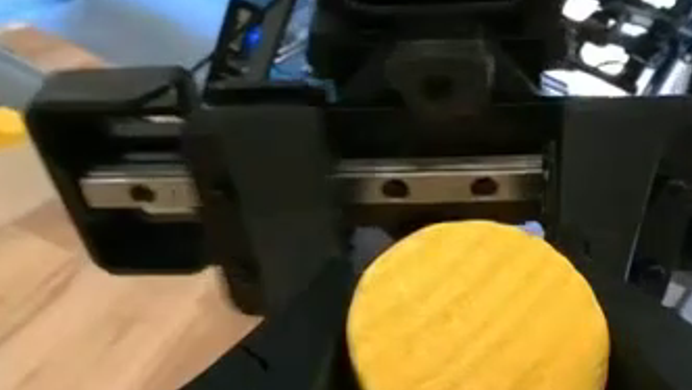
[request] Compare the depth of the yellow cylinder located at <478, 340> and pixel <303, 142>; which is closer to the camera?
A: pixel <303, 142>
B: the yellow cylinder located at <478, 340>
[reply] B
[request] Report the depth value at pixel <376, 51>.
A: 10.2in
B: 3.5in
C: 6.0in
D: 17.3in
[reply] C
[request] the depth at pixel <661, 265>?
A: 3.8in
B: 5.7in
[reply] B
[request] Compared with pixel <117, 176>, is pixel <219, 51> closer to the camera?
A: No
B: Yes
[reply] A
